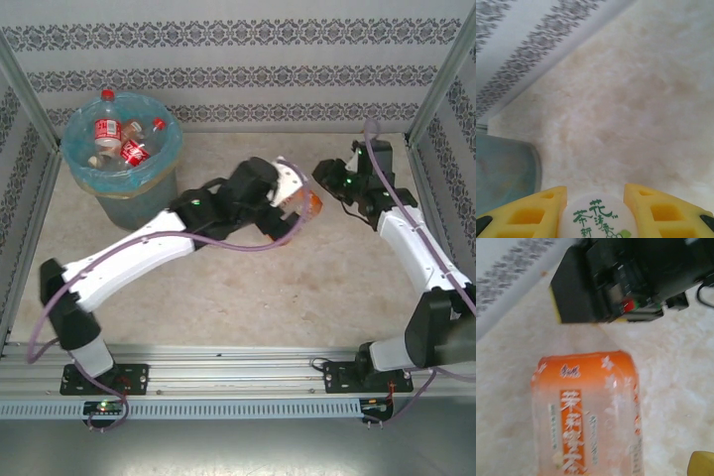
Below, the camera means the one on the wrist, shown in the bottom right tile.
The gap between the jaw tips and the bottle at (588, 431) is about 9.0 centimetres.
